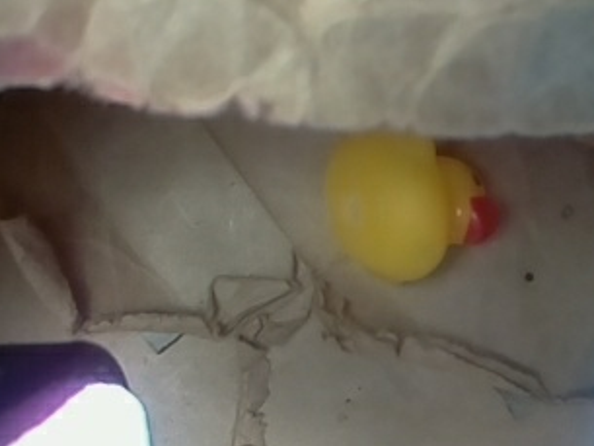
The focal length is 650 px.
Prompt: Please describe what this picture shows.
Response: A yellow toy duck with a red beak lies on its side on a pale, creased surface, with a light-coloured, soft-looking material along the top and a dark, rounded object with a bright white area at the lower left.

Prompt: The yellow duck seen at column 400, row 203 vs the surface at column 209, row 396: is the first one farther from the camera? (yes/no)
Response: no

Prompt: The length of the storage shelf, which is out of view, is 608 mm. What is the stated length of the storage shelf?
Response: 608 mm

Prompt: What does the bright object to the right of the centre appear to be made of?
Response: Smooth plastic or rubber

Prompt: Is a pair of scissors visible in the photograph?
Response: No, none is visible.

